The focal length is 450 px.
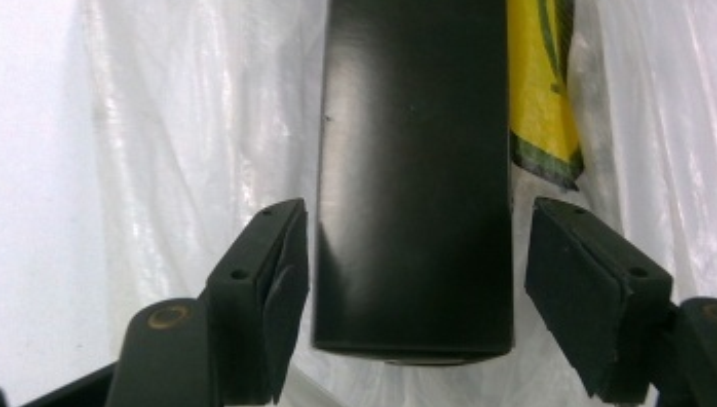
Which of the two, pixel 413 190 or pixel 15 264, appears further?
pixel 15 264

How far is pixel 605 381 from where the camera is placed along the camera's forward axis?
0.072 m

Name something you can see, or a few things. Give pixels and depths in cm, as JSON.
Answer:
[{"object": "box", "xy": [413, 151], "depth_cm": 9.5}]

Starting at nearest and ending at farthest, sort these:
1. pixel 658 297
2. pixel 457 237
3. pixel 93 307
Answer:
pixel 658 297, pixel 457 237, pixel 93 307

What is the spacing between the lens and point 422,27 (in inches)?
3.98

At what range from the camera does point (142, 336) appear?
0.063 metres

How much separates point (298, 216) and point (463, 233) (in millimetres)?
35

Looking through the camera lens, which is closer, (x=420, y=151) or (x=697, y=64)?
(x=420, y=151)

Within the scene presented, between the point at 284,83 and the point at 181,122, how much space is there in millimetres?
43

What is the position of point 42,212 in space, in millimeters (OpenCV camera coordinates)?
(-120, 3, 173)

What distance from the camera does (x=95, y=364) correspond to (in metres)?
0.165

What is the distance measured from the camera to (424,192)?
0.093m

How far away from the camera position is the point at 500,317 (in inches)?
3.42

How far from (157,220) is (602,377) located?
0.508 feet

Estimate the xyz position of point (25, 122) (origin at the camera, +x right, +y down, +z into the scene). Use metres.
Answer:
(-0.130, -0.032, 0.178)

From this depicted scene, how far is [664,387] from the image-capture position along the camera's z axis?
6.4 centimetres

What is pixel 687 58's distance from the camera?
177 mm
